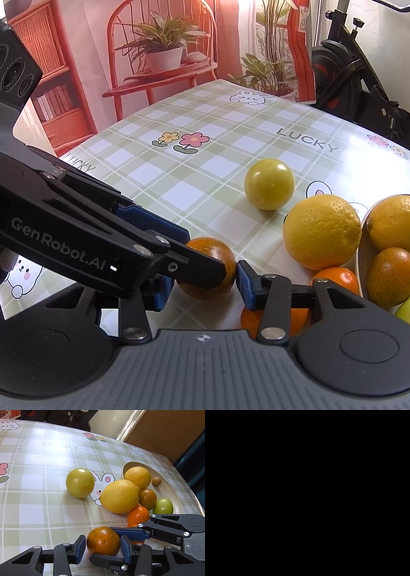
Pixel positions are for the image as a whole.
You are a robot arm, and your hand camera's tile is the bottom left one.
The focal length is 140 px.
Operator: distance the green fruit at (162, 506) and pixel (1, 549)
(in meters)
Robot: 0.275
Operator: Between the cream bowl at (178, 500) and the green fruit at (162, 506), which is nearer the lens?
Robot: green fruit
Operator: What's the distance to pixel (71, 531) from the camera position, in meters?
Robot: 0.178
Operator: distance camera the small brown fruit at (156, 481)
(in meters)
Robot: 0.353
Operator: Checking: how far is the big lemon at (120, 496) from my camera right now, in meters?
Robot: 0.200
